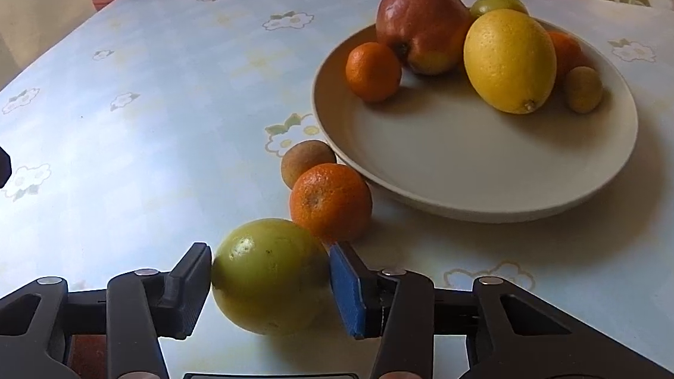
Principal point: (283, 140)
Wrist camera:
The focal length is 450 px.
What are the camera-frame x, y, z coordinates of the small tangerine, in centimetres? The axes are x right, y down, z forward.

[6.0, -4.5, 25.6]

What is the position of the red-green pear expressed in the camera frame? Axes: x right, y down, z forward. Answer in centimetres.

[8.9, -7.4, 24.9]

